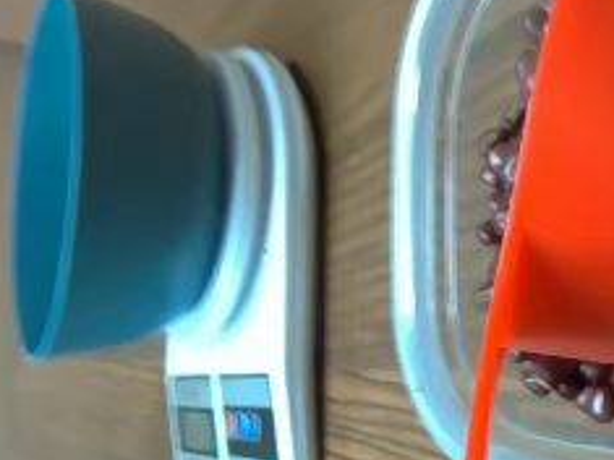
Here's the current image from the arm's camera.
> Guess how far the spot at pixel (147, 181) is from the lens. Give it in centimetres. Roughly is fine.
35 cm.
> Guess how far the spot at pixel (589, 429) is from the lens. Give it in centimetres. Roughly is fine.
15 cm.
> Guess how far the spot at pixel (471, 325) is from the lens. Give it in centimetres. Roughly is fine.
17 cm.
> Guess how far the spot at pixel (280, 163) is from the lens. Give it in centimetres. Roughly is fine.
38 cm.
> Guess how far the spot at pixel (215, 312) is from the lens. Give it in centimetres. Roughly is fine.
40 cm.
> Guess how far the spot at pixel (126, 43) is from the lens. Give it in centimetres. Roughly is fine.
37 cm.
